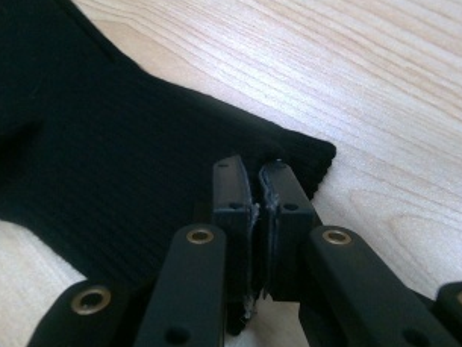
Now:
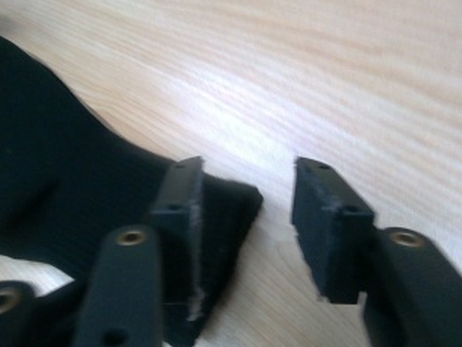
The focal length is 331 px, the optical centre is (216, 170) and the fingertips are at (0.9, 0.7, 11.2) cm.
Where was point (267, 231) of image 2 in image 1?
[338, 173]
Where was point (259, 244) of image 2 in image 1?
[326, 191]
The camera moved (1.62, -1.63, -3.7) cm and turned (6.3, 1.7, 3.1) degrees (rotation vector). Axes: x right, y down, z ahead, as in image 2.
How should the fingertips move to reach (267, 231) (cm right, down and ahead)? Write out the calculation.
Match in image 1: (338, 173)
Lens distortion: small
With the camera's turn undone = (338, 173) rotated by (-6.3, -1.7, -3.1) degrees = (329, 203)
Parallax in x = 329 - 267 = 62 px
Pixels from centre = 329 - 216 = 113 px
Depth = (focal length * move right - pixels from centre * move ahead) / parallax = (331 * 1.62 - 113 * (-3.7)) / 62 = (536.22 - (-418.1)) / 62 = 954.32 / 62 = 15.4 cm
Right of the camera = (x - centre x) * depth / focal length = (267 - 216) * 15.4 / 331 = 2.4 cm
Down from the camera = (y - centre y) * depth / focal length = (231 - 170) * 15.4 / 331 = 2.8 cm
From the fingertips = (right, down, depth) - fingertips = (2.4, 2.8, 15.4) - (0.9, 0.7, 11.2) = (1.5, 2.1, 4.2) cm
Between the fingers? no
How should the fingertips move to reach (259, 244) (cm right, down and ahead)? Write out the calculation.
Match in image 1: (326, 191)
Lens distortion: small
With the camera's turn undone = (326, 191) rotated by (-6.3, -1.7, -3.1) degrees = (318, 222)
Parallax in x = 318 - 259 = 59 px
Pixels from centre = 318 - 216 = 102 px
Depth = (focal length * move right - pixels from centre * move ahead) / parallax = (331 * 1.62 - 102 * (-3.7)) / 59 = (536.22 - (-377.4)) / 59 = 913.62 / 59 = 15.5 cm
Right of the camera = (x - centre x) * depth / focal length = (259 - 216) * 15.5 / 331 = 2.0 cm
Down from the camera = (y - centre y) * depth / focal length = (244 - 170) * 15.5 / 331 = 3.5 cm
From the fingertips = (right, down, depth) - fingertips = (2.0, 3.5, 15.5) - (0.9, 0.7, 11.2) = (1.1, 2.8, 4.3) cm
Between the fingers? no
